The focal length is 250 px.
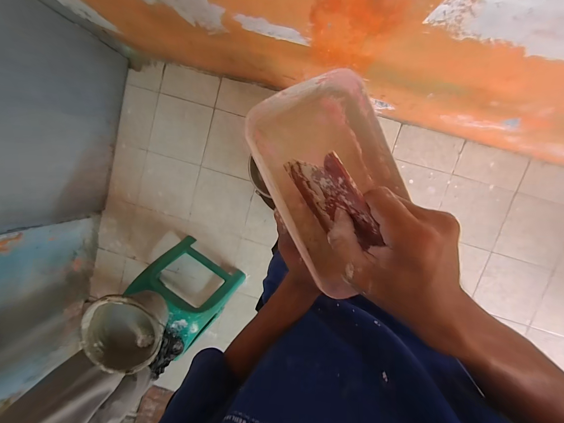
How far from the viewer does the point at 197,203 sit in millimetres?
1353

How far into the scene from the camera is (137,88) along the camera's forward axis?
131.6cm

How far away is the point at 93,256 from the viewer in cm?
136.1

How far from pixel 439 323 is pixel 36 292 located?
1520mm

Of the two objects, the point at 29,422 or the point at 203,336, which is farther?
the point at 203,336

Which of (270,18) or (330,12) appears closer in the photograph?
(330,12)

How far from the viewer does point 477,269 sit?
1.201 meters

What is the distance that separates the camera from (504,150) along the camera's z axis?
3.931ft

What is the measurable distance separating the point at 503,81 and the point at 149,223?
1.521 metres

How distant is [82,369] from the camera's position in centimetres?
91.0

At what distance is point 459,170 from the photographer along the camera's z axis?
1226 millimetres

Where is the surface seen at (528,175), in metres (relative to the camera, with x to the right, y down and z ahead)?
(1.151, -0.170, 1.189)

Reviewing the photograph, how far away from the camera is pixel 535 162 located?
1178 mm

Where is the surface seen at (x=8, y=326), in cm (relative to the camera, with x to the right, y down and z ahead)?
(-110.9, 46.8, 103.4)

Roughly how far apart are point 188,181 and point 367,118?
1.252 meters

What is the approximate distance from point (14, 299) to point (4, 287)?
0.277ft

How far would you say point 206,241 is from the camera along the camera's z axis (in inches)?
55.14

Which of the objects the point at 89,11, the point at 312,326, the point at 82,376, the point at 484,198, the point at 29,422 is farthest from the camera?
the point at 484,198

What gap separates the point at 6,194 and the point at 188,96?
827mm

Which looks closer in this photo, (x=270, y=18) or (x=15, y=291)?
(x=270, y=18)

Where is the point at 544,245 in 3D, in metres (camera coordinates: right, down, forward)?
(1.259, 0.162, 1.220)

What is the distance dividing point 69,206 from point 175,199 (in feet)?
1.498

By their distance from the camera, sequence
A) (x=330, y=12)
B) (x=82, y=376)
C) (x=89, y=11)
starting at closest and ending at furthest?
(x=330, y=12), (x=82, y=376), (x=89, y=11)
